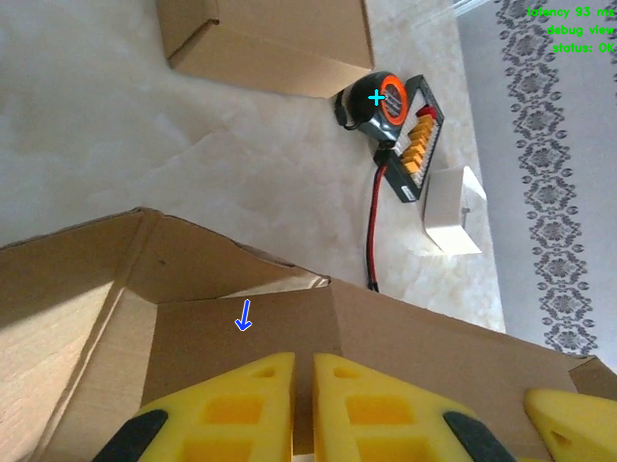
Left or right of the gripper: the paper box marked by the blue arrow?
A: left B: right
A
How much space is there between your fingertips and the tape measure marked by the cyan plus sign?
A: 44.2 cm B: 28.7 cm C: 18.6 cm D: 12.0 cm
B
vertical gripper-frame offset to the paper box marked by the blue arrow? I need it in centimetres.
up: 0.3 cm
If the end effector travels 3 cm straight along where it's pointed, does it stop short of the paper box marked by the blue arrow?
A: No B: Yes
A
